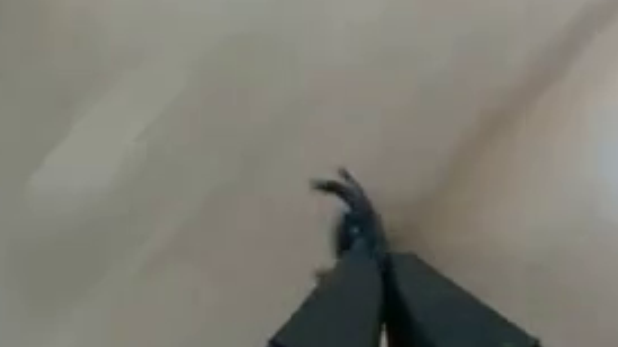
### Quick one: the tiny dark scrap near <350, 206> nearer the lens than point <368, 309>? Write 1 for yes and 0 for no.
0

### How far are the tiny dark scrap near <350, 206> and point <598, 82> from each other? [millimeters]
That's roughly 49 millimeters.

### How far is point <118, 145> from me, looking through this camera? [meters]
The camera is 0.150 meters from point <118, 145>.

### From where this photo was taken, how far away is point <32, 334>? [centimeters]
It's 15.6 centimeters away.

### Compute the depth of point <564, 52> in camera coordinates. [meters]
It's about 0.127 meters away.

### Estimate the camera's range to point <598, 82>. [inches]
Around 4.9 inches.

